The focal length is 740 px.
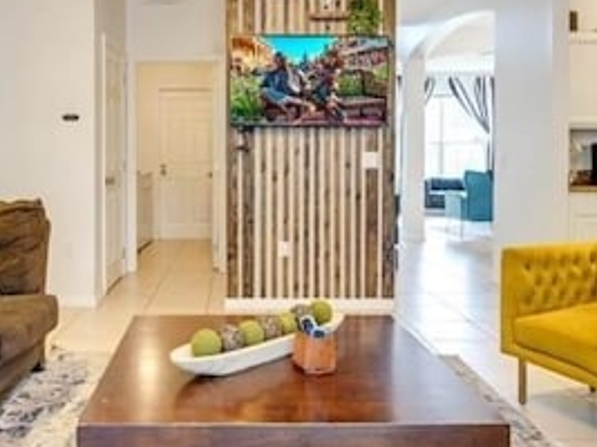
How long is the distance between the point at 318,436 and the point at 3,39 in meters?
4.23

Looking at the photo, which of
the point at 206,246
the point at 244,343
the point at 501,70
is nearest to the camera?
the point at 244,343

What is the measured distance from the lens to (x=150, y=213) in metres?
9.39

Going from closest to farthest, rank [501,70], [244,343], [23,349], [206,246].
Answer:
[244,343]
[23,349]
[501,70]
[206,246]

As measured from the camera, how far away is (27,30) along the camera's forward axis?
500 centimetres

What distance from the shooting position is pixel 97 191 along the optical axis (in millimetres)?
5252

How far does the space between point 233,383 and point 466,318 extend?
10.9ft

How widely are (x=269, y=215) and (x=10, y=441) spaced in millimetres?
2757

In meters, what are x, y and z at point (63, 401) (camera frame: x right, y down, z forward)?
(-1.06, 0.80, 3.31)

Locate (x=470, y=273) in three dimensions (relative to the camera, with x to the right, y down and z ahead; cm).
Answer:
(157, 45, 708)

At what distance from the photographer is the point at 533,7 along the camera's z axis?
18.8 feet

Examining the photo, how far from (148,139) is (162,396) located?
25.8 feet

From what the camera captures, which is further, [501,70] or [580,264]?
[501,70]

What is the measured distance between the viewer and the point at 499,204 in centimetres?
651

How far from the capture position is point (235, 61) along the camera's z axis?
5.03 m

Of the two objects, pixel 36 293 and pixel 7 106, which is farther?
pixel 7 106

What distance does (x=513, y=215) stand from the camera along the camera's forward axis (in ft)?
20.4

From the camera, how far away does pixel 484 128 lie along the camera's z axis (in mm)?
13591

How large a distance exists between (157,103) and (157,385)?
7794mm

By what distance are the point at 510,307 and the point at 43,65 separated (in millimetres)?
3511

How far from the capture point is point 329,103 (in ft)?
16.9

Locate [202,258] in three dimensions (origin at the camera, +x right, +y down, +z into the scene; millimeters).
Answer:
(-1045, 362, 7888)

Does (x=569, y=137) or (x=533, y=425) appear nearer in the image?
(x=533, y=425)
